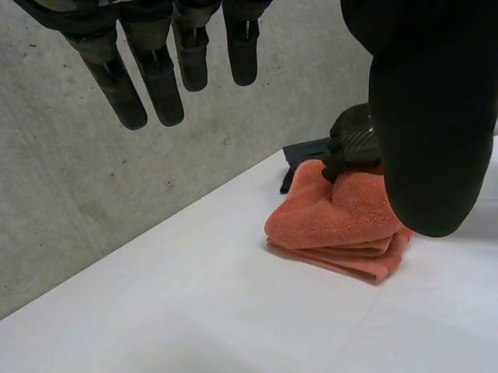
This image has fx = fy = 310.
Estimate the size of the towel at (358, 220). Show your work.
Actual size ≈ 17.2 cm
Opposite edges: (286, 198), (411, 236)
Size in the image = sqrt((411 - 286)^2 + (236 - 198)^2) = 131 px
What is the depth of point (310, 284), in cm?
37.4
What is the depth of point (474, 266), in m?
0.320
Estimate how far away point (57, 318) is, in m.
0.483
